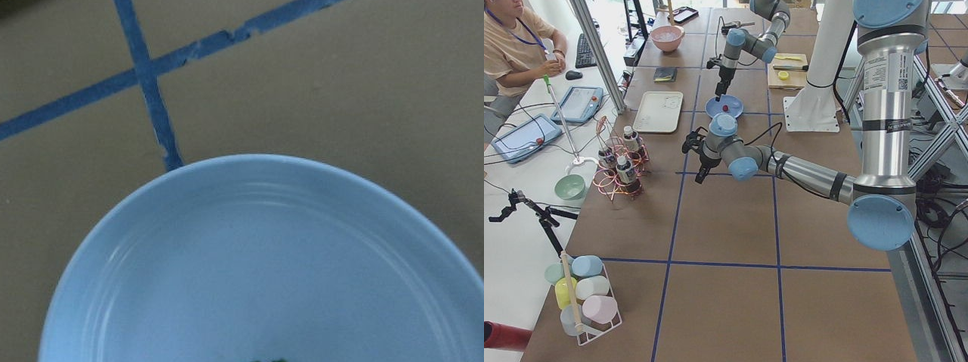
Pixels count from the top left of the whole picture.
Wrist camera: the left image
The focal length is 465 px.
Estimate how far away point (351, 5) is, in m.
0.23
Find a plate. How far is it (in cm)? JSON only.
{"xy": [266, 272], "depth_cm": 21.6}
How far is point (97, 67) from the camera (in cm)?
25.7
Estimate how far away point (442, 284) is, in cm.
18.9
